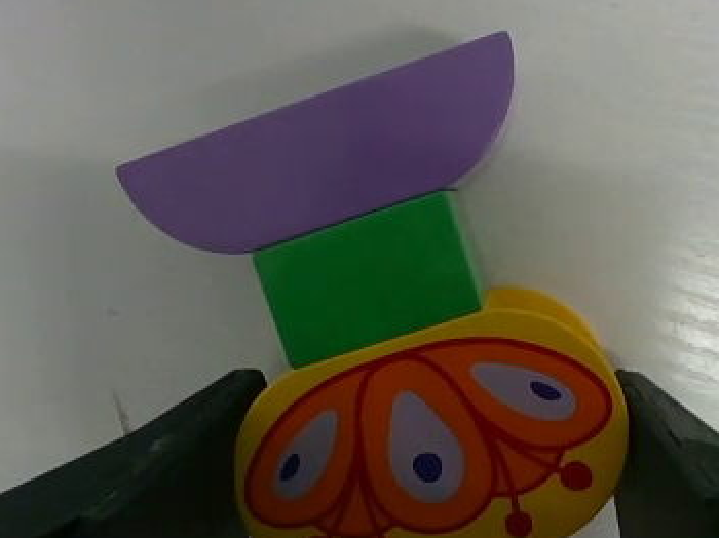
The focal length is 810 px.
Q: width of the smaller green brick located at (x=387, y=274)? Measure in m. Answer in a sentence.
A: The breadth of the smaller green brick located at (x=387, y=274) is about 0.018 meters.
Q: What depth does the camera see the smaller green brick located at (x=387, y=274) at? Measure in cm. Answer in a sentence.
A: From the viewpoint of this photo, the smaller green brick located at (x=387, y=274) is 12.1 centimeters away.
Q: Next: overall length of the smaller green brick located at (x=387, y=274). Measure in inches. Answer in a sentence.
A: Lengthwise, the smaller green brick located at (x=387, y=274) comes in at around 1.2 inches.
